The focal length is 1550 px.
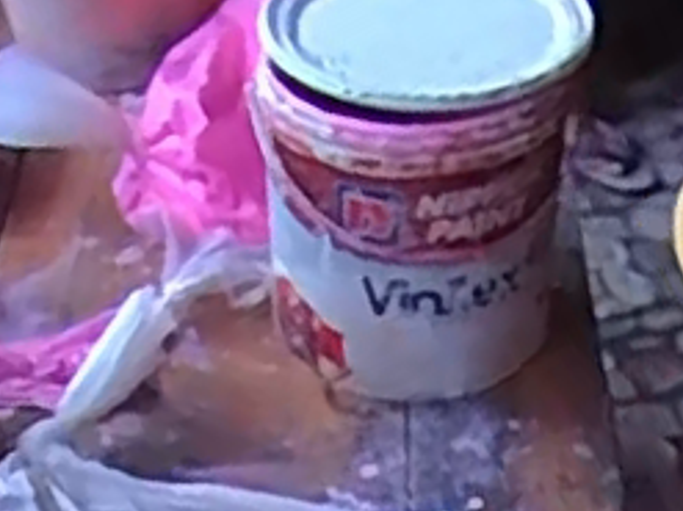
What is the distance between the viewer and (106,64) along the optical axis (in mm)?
1179

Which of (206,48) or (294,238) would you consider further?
(206,48)

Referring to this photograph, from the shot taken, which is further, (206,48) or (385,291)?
(206,48)

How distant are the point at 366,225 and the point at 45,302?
0.274m

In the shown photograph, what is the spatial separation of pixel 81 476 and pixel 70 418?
64 mm

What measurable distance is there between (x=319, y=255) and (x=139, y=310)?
0.115m

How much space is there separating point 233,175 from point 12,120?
0.505 ft

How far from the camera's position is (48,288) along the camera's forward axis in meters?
1.026

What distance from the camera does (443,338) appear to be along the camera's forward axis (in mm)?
900

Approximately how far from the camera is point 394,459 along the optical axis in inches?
34.99

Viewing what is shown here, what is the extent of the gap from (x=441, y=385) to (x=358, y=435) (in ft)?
0.190

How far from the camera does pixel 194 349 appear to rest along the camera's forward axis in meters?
0.961

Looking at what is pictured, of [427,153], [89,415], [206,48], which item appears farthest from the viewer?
[206,48]

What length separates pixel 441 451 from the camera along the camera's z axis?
35.18 inches

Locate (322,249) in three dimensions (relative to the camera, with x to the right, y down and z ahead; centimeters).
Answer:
(-1.1, -0.3, 86.7)

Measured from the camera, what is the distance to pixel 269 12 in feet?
2.810

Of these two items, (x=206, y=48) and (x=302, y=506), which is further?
(x=206, y=48)

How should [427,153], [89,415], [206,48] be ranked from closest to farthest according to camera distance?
[427,153]
[89,415]
[206,48]

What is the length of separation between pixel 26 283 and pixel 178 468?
0.229 meters

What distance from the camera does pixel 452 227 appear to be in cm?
85.1

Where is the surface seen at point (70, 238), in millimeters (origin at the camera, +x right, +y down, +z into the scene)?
(-189, -12, 1074)

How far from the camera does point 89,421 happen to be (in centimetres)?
89.3

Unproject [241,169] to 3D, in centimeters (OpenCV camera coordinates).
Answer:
(-6.7, -5.8, 104.6)
